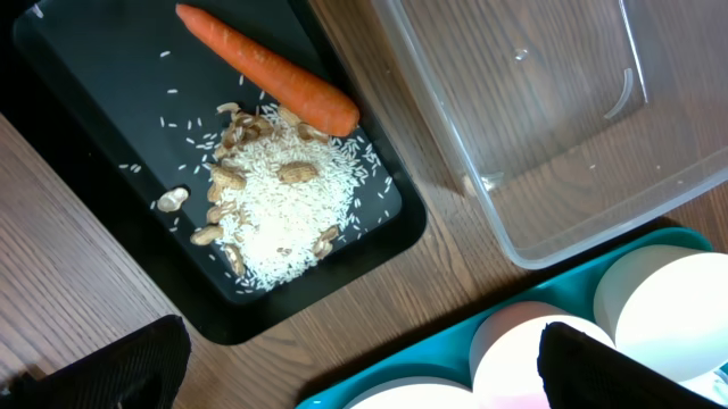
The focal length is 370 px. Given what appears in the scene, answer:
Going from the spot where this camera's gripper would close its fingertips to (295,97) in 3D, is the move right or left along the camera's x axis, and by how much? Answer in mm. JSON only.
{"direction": "left", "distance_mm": 44}

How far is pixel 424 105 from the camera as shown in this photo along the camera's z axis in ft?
0.897

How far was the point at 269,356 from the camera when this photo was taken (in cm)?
32.5

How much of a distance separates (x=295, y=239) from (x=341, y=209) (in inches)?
1.67

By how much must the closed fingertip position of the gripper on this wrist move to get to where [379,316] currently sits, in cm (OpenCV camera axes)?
(1.3, 6.3, 22.8)

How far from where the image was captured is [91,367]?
6.5 centimetres

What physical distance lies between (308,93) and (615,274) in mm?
289

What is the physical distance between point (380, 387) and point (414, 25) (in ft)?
0.968

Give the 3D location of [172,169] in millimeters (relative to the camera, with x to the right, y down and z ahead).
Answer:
(-141, -26, 268)

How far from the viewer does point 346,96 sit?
245 millimetres

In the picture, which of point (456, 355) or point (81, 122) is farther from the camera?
point (456, 355)

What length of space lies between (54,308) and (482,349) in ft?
1.138

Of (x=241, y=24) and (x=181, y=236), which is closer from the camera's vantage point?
(x=241, y=24)

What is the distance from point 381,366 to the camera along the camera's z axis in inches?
12.71

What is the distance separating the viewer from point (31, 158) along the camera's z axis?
0.852ft

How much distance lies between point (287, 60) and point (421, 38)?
9.6 centimetres

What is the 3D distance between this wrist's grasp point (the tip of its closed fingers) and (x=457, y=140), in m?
0.124

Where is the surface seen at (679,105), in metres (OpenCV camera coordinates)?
(0.250, -0.080, 0.290)

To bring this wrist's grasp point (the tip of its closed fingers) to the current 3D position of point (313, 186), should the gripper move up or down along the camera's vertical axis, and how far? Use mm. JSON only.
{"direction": "up", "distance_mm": 48}

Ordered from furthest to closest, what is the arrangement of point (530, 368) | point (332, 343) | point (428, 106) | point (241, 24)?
point (332, 343), point (530, 368), point (428, 106), point (241, 24)

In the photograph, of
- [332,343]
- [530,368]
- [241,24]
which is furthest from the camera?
[332,343]

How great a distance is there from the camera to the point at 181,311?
25.8 centimetres

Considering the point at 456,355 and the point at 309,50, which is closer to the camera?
the point at 309,50

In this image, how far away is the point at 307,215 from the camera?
0.913ft

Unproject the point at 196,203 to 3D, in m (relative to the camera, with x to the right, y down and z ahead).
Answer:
(-0.127, -0.001, 0.277)

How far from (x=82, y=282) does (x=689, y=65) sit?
504mm

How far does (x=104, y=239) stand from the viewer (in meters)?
0.283
